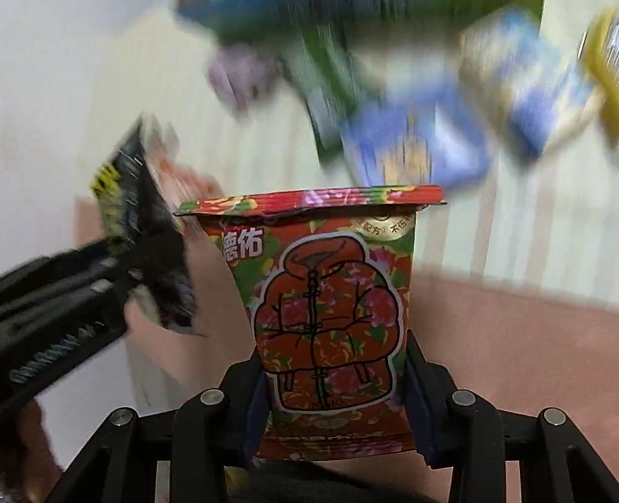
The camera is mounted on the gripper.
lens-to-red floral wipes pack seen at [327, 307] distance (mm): 91
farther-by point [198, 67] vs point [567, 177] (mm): 210
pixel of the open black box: not in view
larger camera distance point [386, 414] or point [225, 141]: point [225, 141]
